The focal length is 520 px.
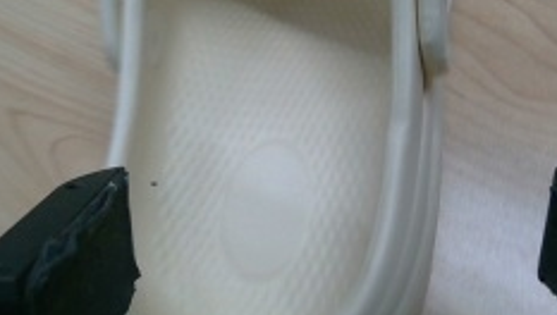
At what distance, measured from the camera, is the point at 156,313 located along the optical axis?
164 mm

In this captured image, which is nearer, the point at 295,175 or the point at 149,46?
the point at 295,175

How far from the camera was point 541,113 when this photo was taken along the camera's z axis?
6.60 inches

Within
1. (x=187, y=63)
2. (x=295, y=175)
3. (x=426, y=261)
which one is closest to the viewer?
(x=426, y=261)

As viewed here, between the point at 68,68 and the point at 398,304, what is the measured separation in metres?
0.164

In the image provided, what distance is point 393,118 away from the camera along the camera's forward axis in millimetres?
172

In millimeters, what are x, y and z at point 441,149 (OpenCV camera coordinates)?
(53, -3, 168)

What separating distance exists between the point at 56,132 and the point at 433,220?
0.147 metres

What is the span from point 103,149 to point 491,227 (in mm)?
139

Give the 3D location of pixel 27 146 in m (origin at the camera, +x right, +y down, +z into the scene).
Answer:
(-0.099, -0.004, 0.207)

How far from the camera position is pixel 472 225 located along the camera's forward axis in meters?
0.157

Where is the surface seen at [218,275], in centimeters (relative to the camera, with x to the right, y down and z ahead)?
(-1.9, 3.8, 16.6)

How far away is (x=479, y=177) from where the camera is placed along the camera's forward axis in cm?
16.3

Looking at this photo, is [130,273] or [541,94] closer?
[130,273]

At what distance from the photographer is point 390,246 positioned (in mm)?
159

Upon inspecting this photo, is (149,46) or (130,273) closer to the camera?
(130,273)

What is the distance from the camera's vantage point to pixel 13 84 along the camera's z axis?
0.224 meters

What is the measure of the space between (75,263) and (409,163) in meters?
0.118

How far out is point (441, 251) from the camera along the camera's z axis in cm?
15.5

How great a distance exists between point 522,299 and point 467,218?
28mm

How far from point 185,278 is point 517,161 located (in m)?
0.112

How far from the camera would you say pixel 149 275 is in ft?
0.560

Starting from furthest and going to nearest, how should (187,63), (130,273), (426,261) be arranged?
(187,63) > (426,261) > (130,273)
